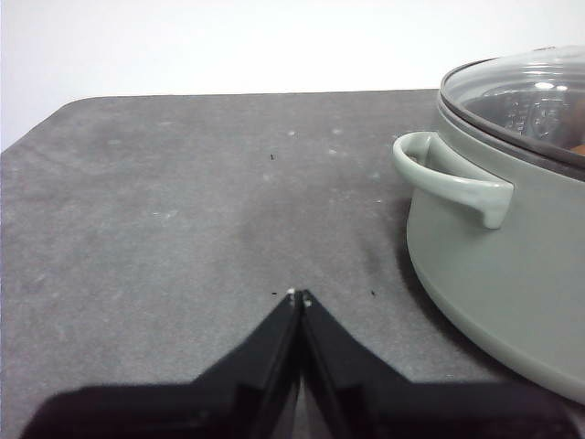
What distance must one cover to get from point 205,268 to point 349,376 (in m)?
0.27

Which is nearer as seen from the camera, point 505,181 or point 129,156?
point 505,181

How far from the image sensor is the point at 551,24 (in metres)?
0.72

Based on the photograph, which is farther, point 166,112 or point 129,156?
point 166,112

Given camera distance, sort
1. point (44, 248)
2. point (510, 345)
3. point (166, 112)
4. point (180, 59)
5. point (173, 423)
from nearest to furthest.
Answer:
1. point (173, 423)
2. point (510, 345)
3. point (44, 248)
4. point (166, 112)
5. point (180, 59)

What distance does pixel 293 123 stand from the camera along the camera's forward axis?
607 mm

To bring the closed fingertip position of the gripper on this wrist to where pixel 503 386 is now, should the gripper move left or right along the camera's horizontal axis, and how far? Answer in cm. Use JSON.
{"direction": "right", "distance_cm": 2.8}

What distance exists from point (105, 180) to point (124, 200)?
0.188 ft

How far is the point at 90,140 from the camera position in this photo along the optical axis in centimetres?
55.5

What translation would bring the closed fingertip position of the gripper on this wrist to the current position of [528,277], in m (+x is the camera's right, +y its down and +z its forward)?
(0.110, 0.000, 0.067)

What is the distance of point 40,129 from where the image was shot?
1.953ft

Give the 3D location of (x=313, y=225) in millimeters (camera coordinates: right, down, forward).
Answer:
(13, 5, 385)

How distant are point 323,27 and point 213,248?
0.49 m

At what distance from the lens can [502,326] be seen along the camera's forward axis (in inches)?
8.66

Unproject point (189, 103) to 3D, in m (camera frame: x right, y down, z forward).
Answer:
(-0.182, -0.194, 0.690)

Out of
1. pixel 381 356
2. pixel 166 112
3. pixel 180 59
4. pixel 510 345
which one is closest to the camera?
pixel 510 345

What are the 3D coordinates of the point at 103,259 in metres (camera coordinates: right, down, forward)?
(-0.161, 0.032, 0.342)

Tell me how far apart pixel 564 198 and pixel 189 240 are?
0.922 ft

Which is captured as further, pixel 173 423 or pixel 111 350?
pixel 111 350

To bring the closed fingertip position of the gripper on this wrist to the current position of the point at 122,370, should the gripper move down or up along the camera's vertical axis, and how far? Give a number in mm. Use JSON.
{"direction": "down", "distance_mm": 64}

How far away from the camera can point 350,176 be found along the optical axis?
0.47 m

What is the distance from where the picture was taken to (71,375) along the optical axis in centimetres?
24.9

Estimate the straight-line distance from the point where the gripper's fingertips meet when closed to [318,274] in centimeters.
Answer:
19.4

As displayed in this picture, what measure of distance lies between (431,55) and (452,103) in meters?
0.56

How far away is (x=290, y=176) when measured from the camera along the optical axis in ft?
1.53

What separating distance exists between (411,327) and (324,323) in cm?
19.4

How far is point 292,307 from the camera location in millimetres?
115
